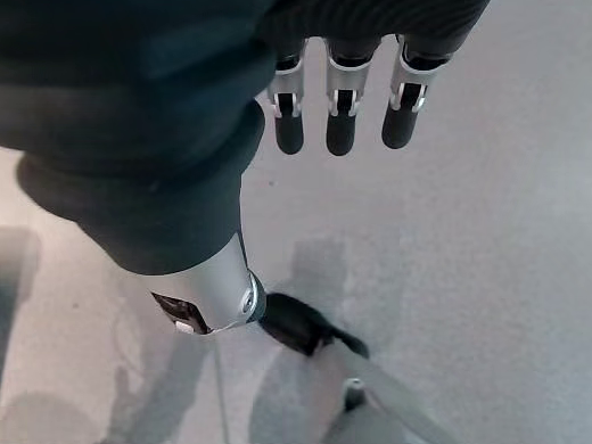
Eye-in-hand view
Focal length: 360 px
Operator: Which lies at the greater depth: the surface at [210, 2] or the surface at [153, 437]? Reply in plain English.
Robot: Of the two, the surface at [210, 2] and the surface at [153, 437], the farther is the surface at [153, 437].
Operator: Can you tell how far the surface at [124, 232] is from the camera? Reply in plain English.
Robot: The depth of the surface at [124, 232] is 10.1 cm.
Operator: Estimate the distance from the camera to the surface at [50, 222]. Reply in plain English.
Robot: Looking through the camera, the surface at [50, 222] is about 64.7 cm away.
